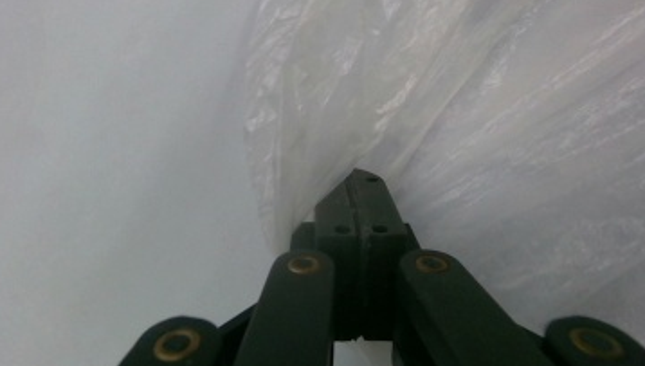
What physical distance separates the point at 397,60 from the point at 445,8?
0.84 inches

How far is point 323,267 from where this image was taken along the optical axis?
71 mm

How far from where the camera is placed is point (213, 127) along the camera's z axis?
126 millimetres

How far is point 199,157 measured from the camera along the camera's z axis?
12.6 centimetres

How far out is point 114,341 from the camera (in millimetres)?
126

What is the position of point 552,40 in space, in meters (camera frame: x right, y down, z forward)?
(0.070, -0.043, 0.120)

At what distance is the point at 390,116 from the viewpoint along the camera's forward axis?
0.128 meters

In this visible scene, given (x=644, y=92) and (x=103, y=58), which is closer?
(x=644, y=92)

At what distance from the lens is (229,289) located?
0.119 meters

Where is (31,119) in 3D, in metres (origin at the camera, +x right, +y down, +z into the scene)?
(-0.112, -0.024, 0.145)

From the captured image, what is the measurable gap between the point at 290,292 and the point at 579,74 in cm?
10.8

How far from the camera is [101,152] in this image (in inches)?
5.34

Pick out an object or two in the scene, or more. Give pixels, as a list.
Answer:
- clear plastic bag (505,123)

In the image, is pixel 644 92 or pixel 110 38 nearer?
pixel 644 92

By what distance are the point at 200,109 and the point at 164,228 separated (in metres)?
0.041

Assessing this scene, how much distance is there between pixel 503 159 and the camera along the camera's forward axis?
0.123m

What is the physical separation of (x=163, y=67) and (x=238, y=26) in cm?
3.1
